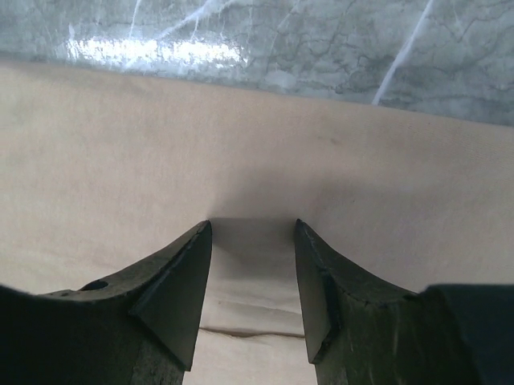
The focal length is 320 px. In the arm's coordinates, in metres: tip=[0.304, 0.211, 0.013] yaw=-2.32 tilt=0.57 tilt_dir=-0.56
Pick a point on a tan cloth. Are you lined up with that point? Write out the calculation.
Tan cloth: at (116, 160)
Going straight down, the gripper lands at: (253, 226)
Gap right in the picture ≈ -0.065 m
Gap up in the picture ≈ 0.031 m
Picture right, in the arm's axes = (cos(yaw), sin(yaw)) = (cos(-2.32), sin(-2.32)) = (-0.681, -0.732)
Picture up, in the arm's axes = (-sin(yaw), cos(yaw)) = (0.732, -0.681)
Move = gap right × picture right + gap up × picture up = -0.065 × (-0.681, -0.732) + 0.031 × (0.732, -0.681) = (0.067, 0.026) m
Goal = tip + move = (0.304, 0.211) + (0.067, 0.026) = (0.371, 0.237) m
Distance to move = √(0.067² + 0.026²) = 0.072 m
Lined up (within 0.02 m)? 0.072 ≥ 0.02, so no
